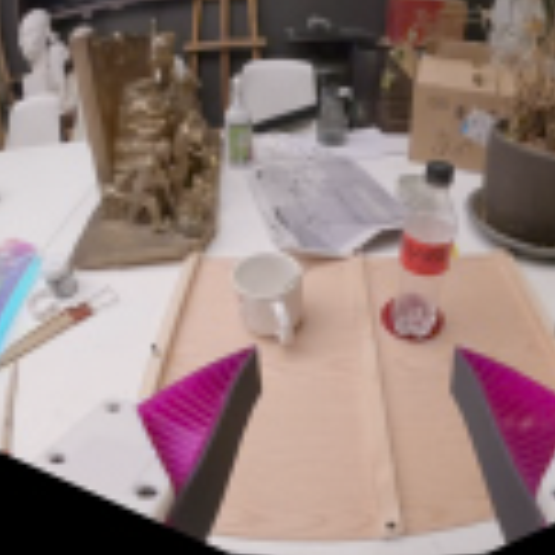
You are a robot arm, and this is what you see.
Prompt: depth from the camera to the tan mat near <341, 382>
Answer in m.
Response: 0.48 meters

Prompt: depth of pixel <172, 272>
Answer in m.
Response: 0.67 meters

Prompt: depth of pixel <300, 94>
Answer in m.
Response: 1.74 meters

